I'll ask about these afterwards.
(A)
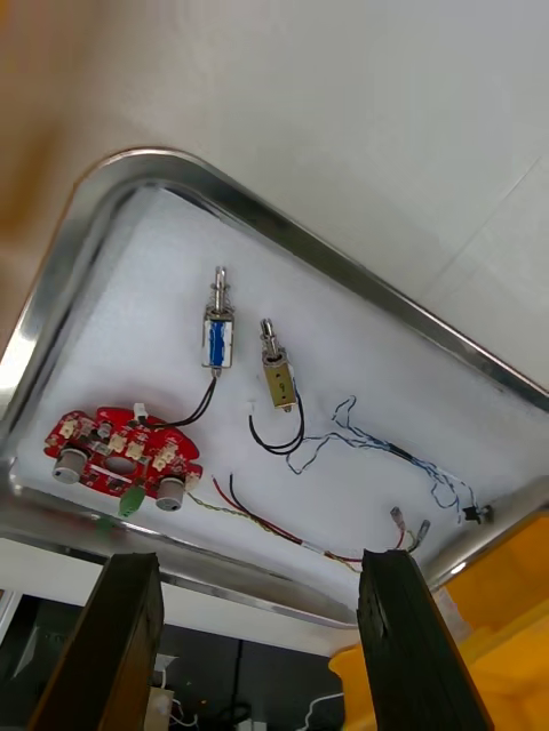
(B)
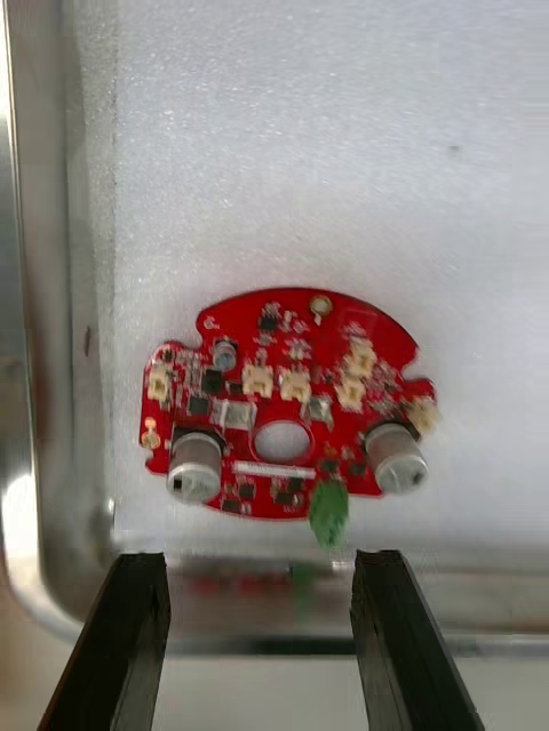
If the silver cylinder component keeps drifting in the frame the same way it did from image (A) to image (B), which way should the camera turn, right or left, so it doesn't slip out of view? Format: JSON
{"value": "right"}
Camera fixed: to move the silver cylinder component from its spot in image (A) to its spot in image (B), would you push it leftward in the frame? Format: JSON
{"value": "no"}
